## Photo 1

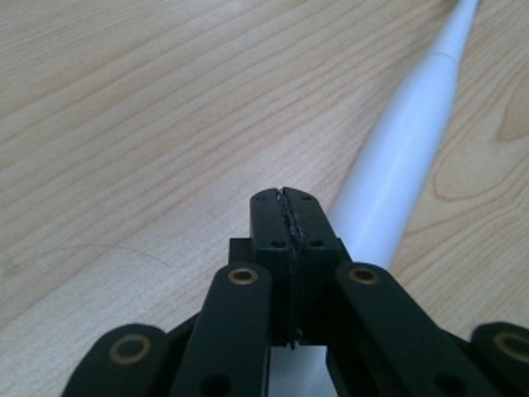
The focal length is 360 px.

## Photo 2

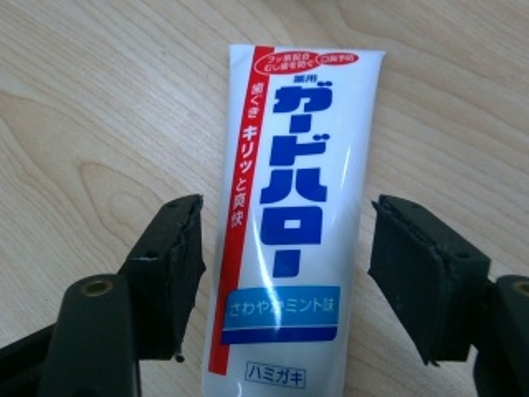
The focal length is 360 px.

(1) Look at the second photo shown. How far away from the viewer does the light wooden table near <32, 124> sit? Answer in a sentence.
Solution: The z-distance from the camera to the light wooden table near <32, 124> is 14.9 centimeters.
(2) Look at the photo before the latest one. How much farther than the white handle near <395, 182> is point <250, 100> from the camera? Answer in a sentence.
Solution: Measured from the camera, point <250, 100> sits behind the white handle near <395, 182> by 2.1 centimeters.
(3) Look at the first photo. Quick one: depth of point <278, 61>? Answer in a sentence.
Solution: Point <278, 61> appears at a camera distance of 16.4 centimeters.
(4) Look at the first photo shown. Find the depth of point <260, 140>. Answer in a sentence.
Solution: The depth of point <260, 140> is 14.8 centimeters.
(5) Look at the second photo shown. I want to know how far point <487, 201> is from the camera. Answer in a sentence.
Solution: The distance from the camera to point <487, 201> is 13.3 centimeters.
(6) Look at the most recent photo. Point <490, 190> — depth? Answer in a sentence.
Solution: From where the picture was taken, point <490, 190> is about 13.4 centimeters away.
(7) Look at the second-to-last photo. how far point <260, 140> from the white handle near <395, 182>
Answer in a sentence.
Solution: The vector from point <260, 140> to the white handle near <395, 182> has a length of 5.5 centimeters.
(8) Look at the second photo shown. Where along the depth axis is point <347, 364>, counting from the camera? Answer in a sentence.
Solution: The camera sees point <347, 364> at a depth of 12.3 centimeters.
